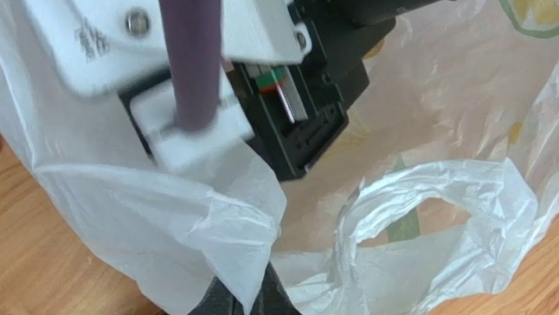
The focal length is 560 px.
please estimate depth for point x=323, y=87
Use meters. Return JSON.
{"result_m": 0.172}
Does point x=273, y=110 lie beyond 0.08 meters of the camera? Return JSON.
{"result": true}
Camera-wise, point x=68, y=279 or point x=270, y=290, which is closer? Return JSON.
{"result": "point x=270, y=290"}
